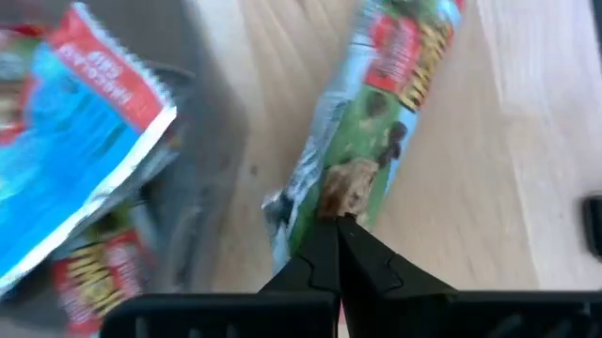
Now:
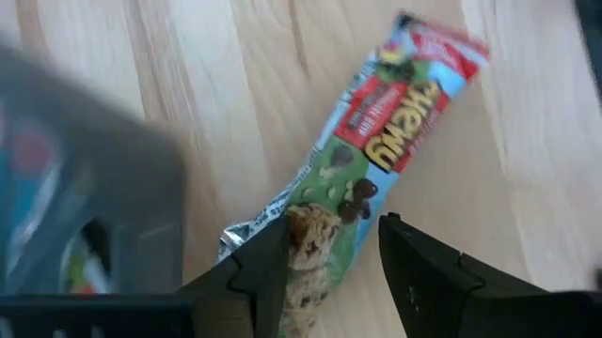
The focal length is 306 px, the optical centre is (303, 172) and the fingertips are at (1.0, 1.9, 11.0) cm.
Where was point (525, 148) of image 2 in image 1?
[522, 79]
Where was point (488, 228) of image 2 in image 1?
[485, 160]
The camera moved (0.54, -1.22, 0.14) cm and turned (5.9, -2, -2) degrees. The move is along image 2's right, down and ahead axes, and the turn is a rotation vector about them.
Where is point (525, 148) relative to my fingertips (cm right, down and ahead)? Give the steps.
Match in image 1: (522, 79)
Lens distortion: small
Without the rotation = (522, 79) rotated by (-5.9, 2, 2) degrees = (535, 118)
Parallax in y = 118 - 148 = -30 px
Pixels from centre = 118 - 172 = -54 px
Depth = (focal length · move down - pixels from centre · move ahead) / parallax = (306 · (-1.22) - (-54) · 0.14) / (-30) = (-373.32 - (-7.56)) / (-30) = -365.76 / (-30) = 12.2 cm
Right of the camera ≈ 9.0 cm
Down from the camera ≈ -0.9 cm
Offset = (right, down, depth) - fingertips = (9.0, -0.9, 12.2) - (1.0, 1.9, 11.0) = (8.0, -2.8, 1.2) cm
Is that point where the fingertips would close? no
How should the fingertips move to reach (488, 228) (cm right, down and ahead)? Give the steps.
Match in image 1: (485, 160)
Lens distortion: small
Without the rotation = (485, 160) rotated by (-5.9, 2, 2) degrees = (500, 198)
Parallax in y = 198 - 228 = -30 px
Pixels from centre = 198 - 172 = 26 px
Depth = (focal length · move down - pixels from centre · move ahead) / parallax = (306 · (-1.22) - 26 · 0.14) / (-30) = (-373.32 - 3.64) / (-30) = -376.96 / (-30) = 12.6 cm
Right of the camera = (x - centre x) · depth / focal length = (488 - 303) · 12.6 / 306 = 7.6 cm
Down from the camera = (y - centre y) · depth / focal length = (228 - 172) · 12.6 / 306 = 2.3 cm
Offset = (right, down, depth) - fingertips = (7.6, 2.3, 12.6) - (1.0, 1.9, 11.0) = (6.6, 0.4, 1.6) cm
Is that point where the fingertips would close? no
